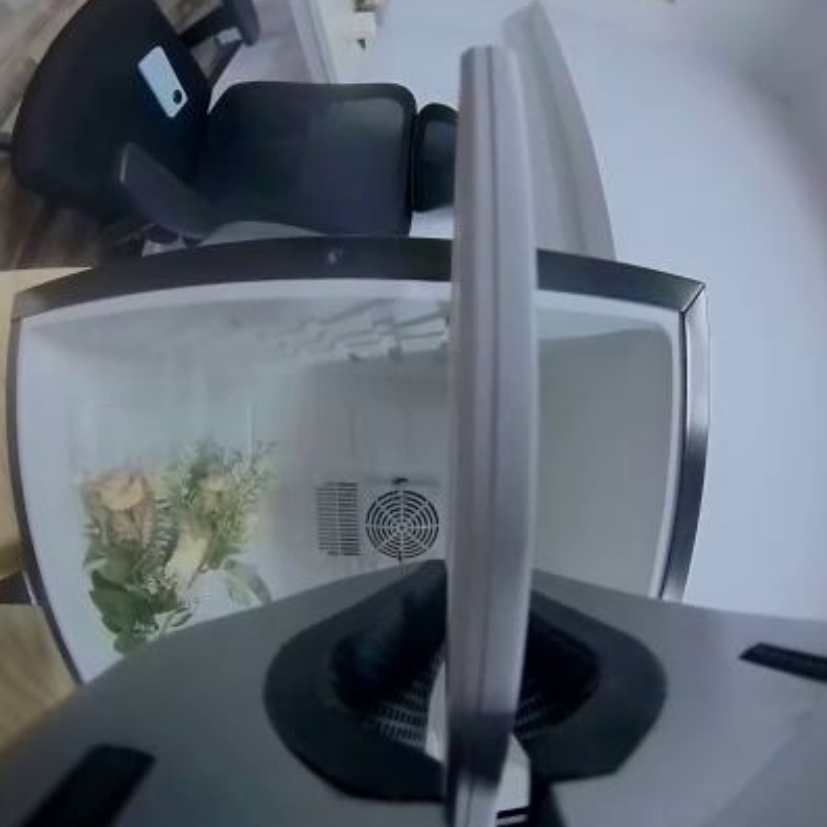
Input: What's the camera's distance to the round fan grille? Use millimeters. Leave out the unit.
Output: 327
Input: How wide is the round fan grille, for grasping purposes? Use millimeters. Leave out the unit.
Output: 77
